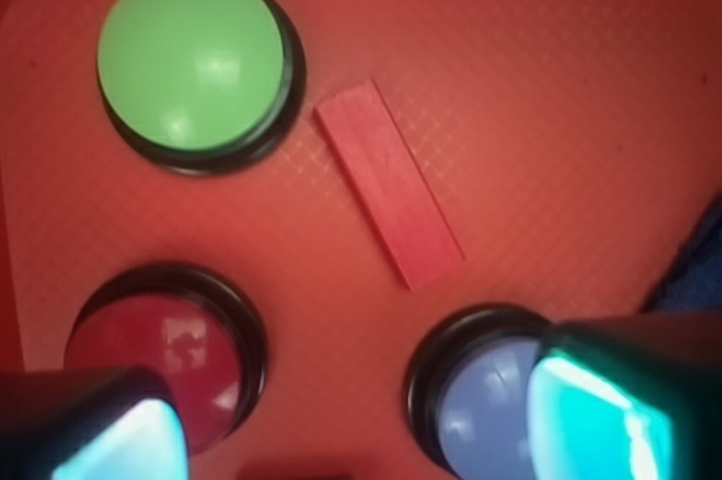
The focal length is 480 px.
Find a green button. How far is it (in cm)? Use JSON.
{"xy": [194, 60], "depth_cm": 17.2}
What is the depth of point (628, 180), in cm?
23.0
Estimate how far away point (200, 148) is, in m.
0.177
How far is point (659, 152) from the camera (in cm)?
23.1
